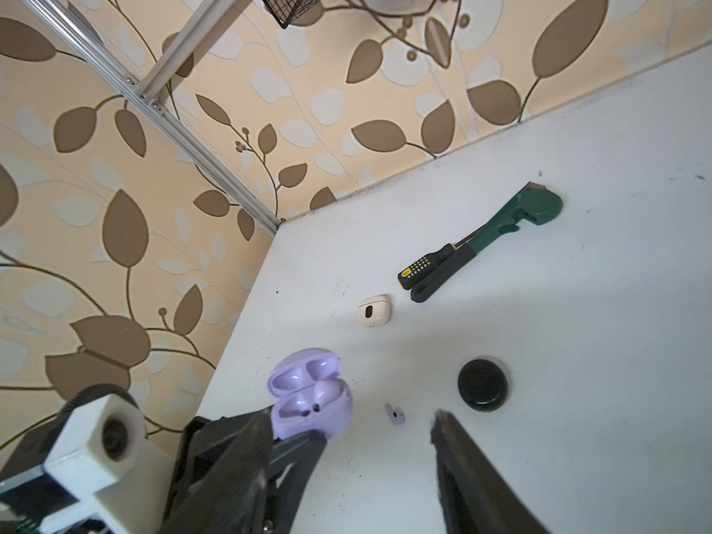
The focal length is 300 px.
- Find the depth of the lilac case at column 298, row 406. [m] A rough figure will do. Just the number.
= 0.19
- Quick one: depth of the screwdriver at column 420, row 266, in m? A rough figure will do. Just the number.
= 0.44
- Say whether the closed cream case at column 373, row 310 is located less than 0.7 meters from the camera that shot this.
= Yes
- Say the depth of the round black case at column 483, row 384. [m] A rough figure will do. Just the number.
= 0.31
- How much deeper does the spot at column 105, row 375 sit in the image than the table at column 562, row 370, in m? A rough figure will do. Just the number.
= 0.26
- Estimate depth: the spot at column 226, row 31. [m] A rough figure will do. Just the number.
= 0.54
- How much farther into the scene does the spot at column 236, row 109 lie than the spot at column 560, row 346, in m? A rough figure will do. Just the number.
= 0.35
